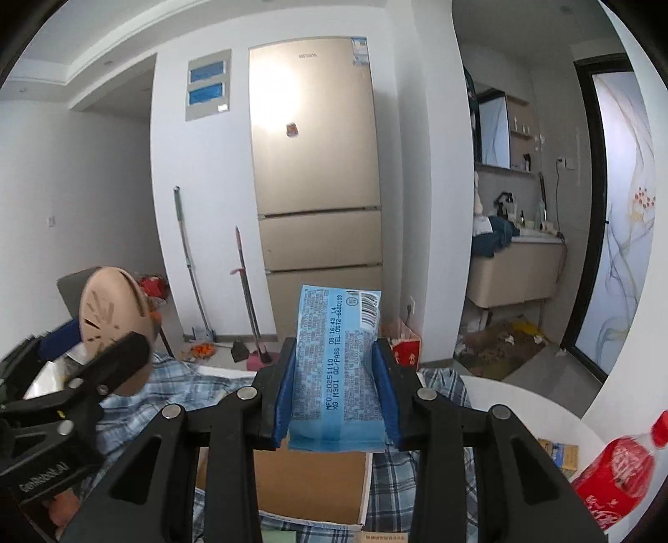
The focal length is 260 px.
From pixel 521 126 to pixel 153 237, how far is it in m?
4.06

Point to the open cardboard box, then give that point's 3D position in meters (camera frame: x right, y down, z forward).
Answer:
(309,487), at (-0.030, 0.265, 0.247)

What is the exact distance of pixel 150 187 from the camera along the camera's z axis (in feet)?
8.52

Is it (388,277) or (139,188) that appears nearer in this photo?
(388,277)

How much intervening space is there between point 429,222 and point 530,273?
752 mm

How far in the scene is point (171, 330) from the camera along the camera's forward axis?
1.96 m

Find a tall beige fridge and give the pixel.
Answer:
(317, 159)

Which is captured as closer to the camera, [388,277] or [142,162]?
[388,277]

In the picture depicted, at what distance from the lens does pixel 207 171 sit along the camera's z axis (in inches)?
54.91

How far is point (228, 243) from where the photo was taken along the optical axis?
1568 millimetres

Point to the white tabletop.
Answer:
(514, 405)

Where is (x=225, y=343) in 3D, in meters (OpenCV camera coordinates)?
(-0.823, 0.491, 1.804)

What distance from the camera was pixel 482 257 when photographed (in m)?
1.20

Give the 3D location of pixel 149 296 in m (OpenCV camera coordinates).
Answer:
(-2.071, 0.197, 2.358)

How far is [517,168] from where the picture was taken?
4.497 feet

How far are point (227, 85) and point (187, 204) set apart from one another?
0.84 m

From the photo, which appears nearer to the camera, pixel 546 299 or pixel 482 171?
pixel 482 171

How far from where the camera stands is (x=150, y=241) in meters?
2.70

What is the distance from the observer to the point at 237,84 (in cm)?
119.4

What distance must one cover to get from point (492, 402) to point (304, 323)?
1.375 ft

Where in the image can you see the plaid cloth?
(443, 386)

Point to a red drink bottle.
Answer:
(614, 472)
